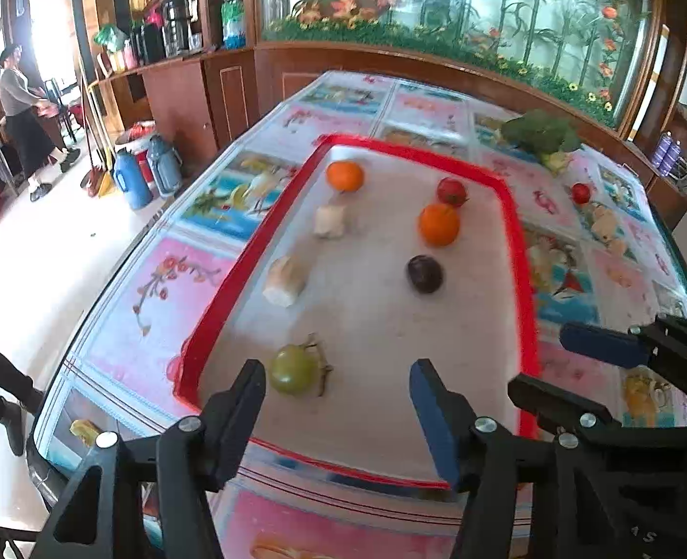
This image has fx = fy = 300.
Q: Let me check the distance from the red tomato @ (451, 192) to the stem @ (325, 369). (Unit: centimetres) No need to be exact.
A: 19
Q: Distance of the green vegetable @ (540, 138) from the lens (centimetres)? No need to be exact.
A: 36
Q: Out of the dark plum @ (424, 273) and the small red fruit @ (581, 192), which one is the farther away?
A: small red fruit
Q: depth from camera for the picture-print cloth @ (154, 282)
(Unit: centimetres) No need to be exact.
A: 20
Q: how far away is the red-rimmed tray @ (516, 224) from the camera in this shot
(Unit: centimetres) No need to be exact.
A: 23
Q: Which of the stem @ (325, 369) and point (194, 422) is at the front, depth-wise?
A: point (194, 422)
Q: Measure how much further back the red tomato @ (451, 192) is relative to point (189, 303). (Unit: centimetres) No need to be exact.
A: 6
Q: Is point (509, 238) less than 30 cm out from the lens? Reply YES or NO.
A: YES
